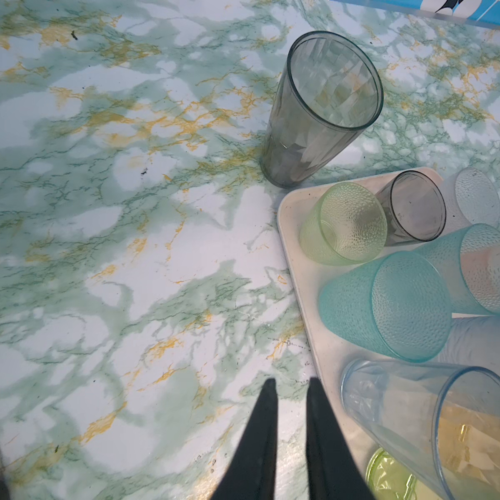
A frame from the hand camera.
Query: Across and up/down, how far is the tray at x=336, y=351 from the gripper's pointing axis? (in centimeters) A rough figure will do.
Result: 5 centimeters to the right; 16 centimeters down.
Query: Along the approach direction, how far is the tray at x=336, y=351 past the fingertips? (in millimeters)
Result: 157 millimeters.
